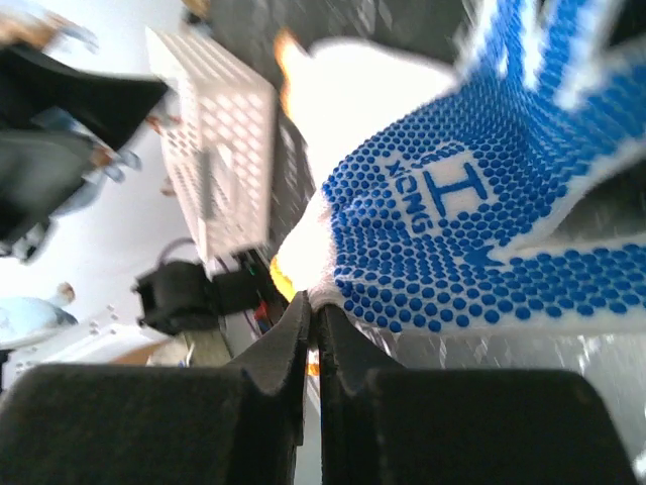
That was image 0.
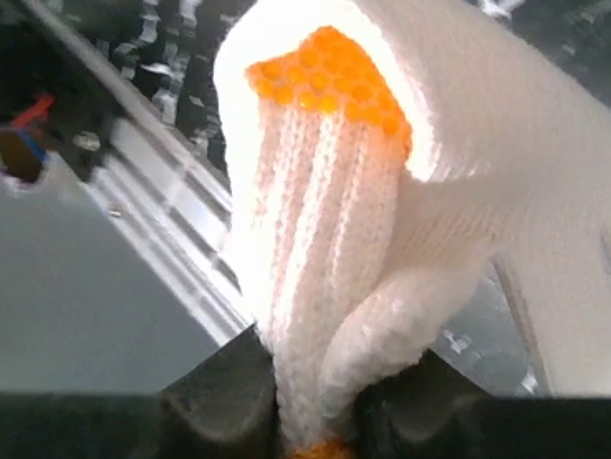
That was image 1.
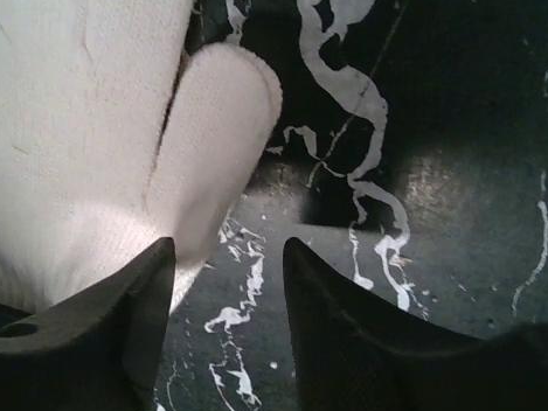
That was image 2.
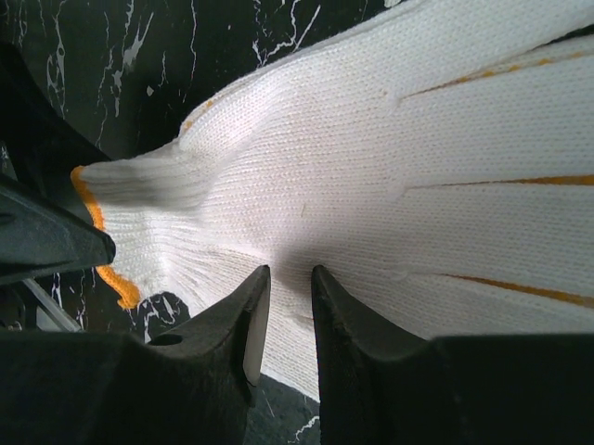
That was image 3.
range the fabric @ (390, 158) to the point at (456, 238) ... 3.5 cm
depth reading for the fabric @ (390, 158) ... 12.5 cm
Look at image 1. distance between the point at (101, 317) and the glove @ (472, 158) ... 44.5 cm
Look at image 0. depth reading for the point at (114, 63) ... 60.9 cm
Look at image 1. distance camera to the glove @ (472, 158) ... 9.7 cm
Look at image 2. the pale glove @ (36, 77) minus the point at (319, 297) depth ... 4.4 cm
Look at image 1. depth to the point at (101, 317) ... 49.8 cm
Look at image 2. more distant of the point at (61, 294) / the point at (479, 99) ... The point at (61, 294)
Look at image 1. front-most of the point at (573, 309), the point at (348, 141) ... The point at (348, 141)
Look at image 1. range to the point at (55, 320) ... 54.3 cm
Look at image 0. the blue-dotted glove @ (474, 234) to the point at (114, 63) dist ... 66.7 cm
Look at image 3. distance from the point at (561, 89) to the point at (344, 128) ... 6.4 cm
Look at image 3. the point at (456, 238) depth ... 11.8 cm
